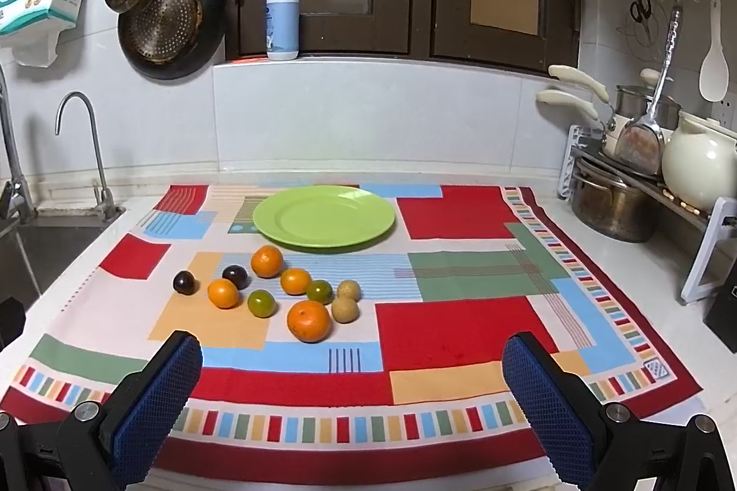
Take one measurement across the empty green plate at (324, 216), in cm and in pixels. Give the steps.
Physical size ≈ 21.7 cm
Edges: (252, 218), (395, 218)
Apparent size = 395 - 252 = 143 px
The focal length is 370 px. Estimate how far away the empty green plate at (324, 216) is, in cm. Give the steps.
Depth = focal length * physical size / apparent size = 370 * 21.7 / 143 = 56.1 cm
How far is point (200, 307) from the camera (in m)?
0.378
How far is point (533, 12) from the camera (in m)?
0.623
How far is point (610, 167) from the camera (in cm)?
53.0
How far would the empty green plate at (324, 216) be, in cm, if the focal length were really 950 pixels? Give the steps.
Depth = focal length * physical size / apparent size = 950 * 21.7 / 143 = 144.2 cm
